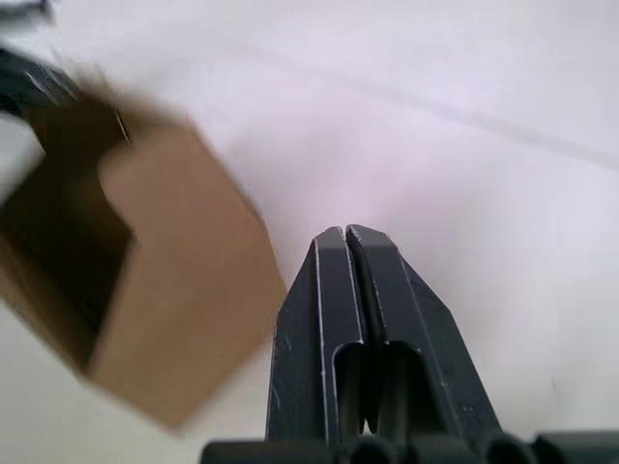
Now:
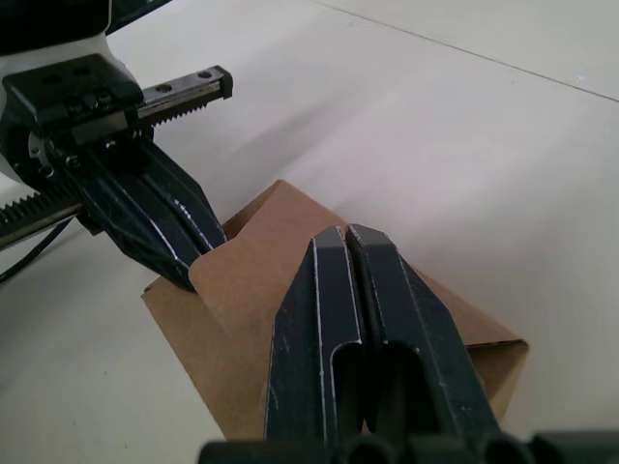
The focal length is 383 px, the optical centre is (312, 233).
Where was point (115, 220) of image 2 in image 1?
out of view
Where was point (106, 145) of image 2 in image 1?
out of view
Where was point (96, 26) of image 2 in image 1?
out of view
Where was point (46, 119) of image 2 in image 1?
out of view
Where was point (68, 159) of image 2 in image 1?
out of view
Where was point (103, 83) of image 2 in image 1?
out of view
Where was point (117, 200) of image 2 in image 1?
out of view
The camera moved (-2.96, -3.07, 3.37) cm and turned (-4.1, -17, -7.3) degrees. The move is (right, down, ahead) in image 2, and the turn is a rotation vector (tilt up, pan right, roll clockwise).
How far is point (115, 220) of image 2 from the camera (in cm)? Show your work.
Match in image 1: out of view, so can't triangulate
Depth ≈ 12.7 cm
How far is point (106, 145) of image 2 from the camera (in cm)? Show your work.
Match in image 1: out of view, so can't triangulate
Depth ≈ 14.1 cm
